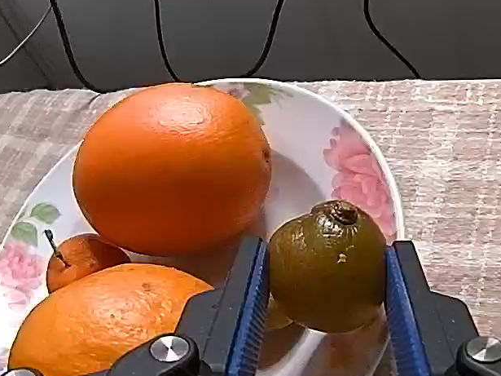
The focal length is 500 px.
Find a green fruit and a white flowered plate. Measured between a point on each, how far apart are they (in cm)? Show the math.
Green fruit: pixel (324, 258), depth ≈ 11.3 cm
White flowered plate: pixel (310, 375), depth ≈ 13.5 cm
Offset in the image plane ≈ 4.3 cm
Depth offset = 13.5 − 11.3 = 2.2 cm
Distance = √(offset in the image plane² + depth offset²) = √(4.3² + 2.2²) = 4.8 cm
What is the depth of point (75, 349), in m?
0.102
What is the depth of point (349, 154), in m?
0.180
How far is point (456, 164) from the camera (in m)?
0.200
